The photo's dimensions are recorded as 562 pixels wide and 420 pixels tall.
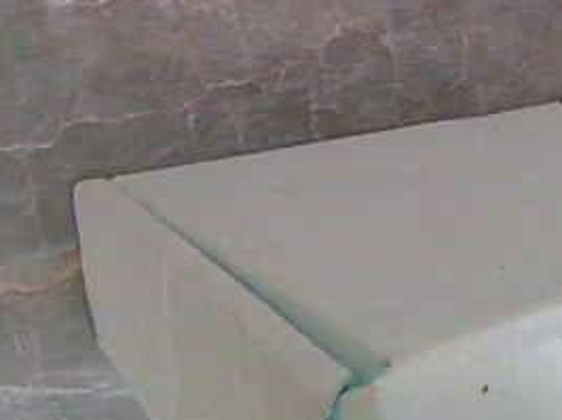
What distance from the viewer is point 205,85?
0.192 meters

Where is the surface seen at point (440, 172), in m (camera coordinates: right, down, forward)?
(0.033, -0.008, 0.170)

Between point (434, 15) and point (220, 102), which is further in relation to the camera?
point (434, 15)

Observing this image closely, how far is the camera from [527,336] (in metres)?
0.100

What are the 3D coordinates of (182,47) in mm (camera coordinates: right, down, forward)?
(-22, -37, 186)

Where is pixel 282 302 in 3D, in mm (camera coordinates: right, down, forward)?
(0, 12, 112)

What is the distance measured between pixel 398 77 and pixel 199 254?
4.17 inches

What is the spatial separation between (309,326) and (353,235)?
0.032 metres

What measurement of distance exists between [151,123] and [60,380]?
6.3 centimetres

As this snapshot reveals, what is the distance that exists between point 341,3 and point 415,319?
12.0 centimetres

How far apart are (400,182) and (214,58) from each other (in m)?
0.056

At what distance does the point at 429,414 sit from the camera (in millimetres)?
92

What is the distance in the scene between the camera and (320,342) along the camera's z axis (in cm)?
10.1

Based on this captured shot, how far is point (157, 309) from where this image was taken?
14.6 cm

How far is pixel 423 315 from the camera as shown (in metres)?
0.103

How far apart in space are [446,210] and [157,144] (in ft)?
0.244

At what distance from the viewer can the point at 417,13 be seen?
8.50 inches

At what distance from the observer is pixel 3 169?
174 millimetres

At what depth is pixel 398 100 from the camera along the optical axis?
221 millimetres
